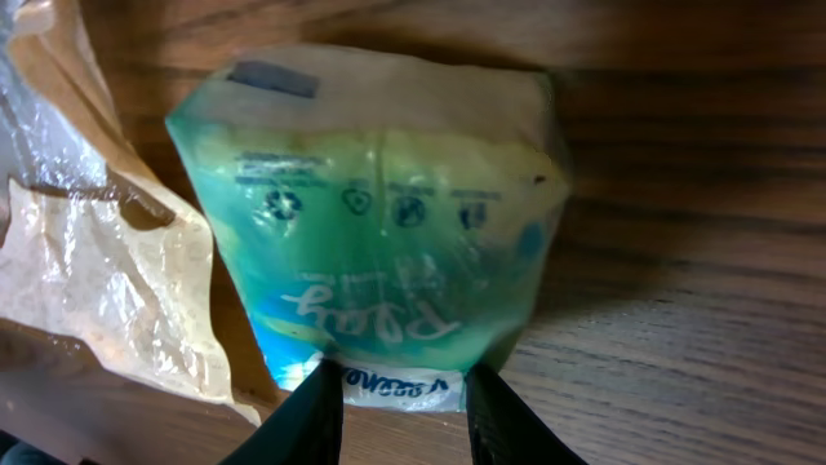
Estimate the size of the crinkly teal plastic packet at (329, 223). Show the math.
Physical span ≈ 5.9 cm
Edges: (203, 207), (545, 252)
Span in pixels = √((545 - 203)² + (252 - 207)²) = 345 px
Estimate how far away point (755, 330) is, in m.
0.076
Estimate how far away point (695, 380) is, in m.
0.087
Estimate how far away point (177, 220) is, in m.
0.117
